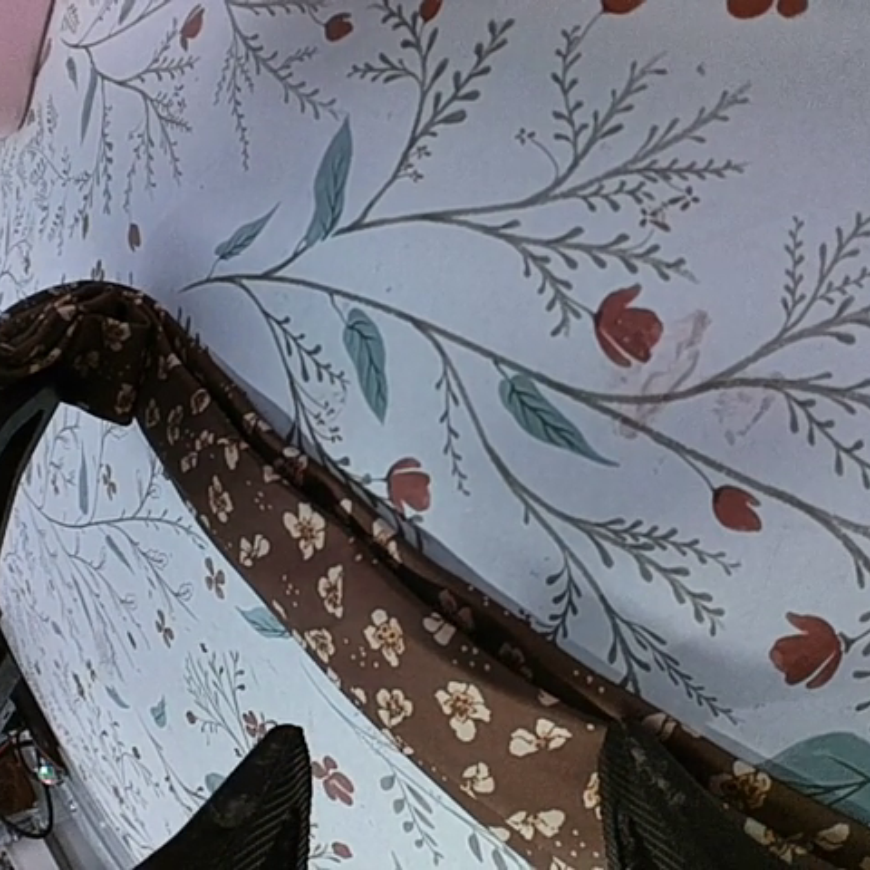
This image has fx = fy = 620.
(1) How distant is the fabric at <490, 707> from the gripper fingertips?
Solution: about 16mm
